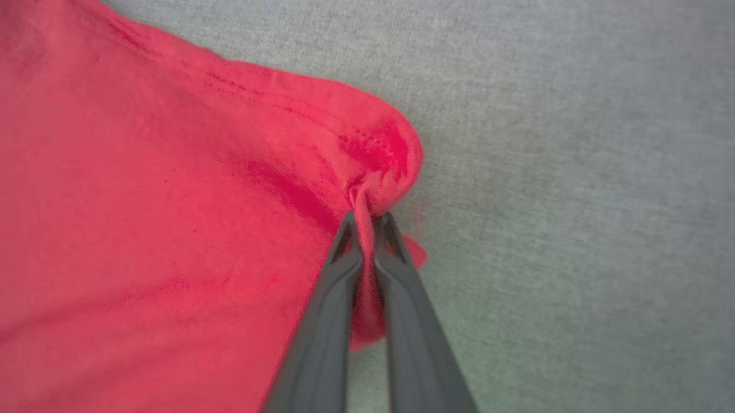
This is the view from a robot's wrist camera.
[INFO] est. distance the point at (555, 0) to the point at (446, 86) (inches): 2.5
[INFO] the point at (166, 84) depth value (inches): 5.3
[INFO] the point at (555, 0) depth value (inches): 4.9
[INFO] the point at (446, 86) depth (inches): 4.9
[INFO] the point at (544, 382) z distance from camera (inches): 4.3
